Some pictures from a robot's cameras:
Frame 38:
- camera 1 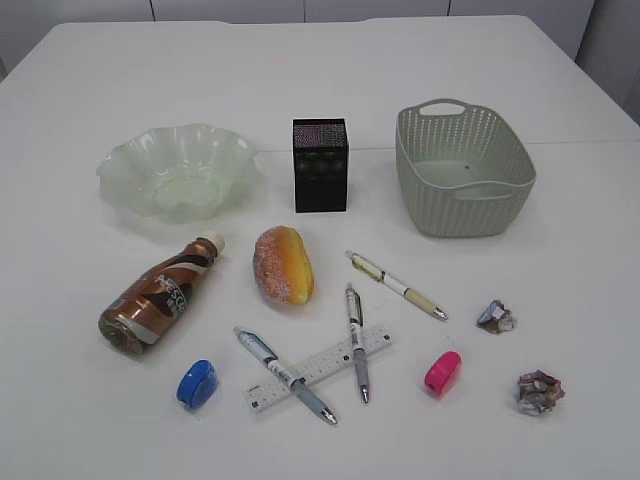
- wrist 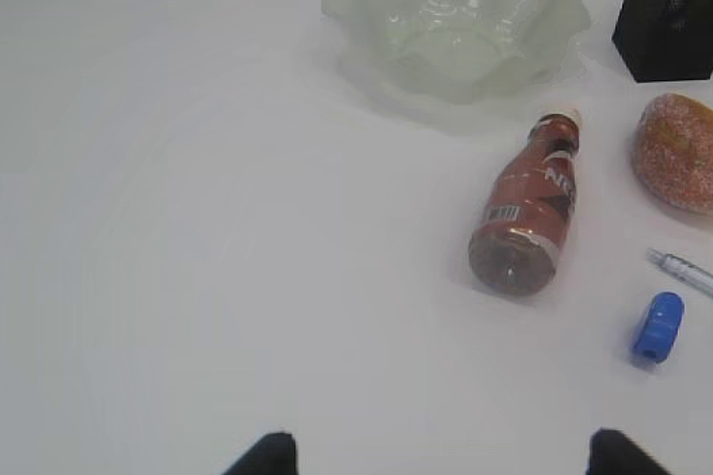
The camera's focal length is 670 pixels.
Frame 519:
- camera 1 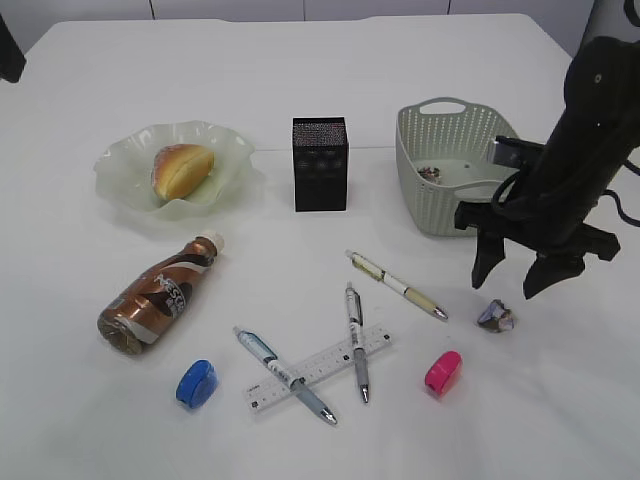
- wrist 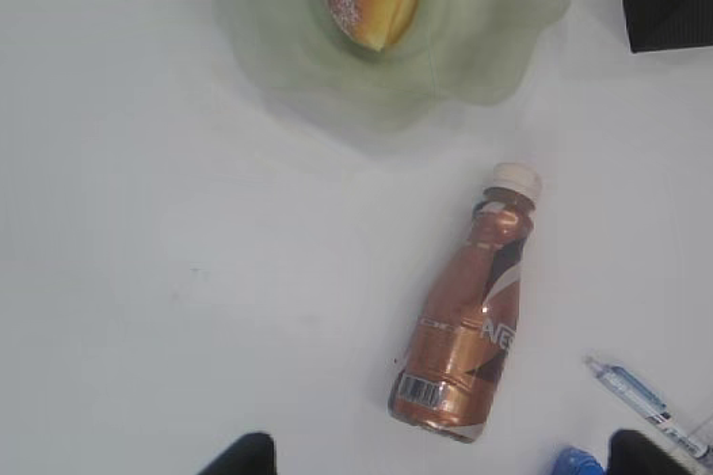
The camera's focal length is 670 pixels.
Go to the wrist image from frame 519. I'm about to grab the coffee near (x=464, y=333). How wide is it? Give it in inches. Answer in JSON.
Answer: {"estimate_in": 2.1}
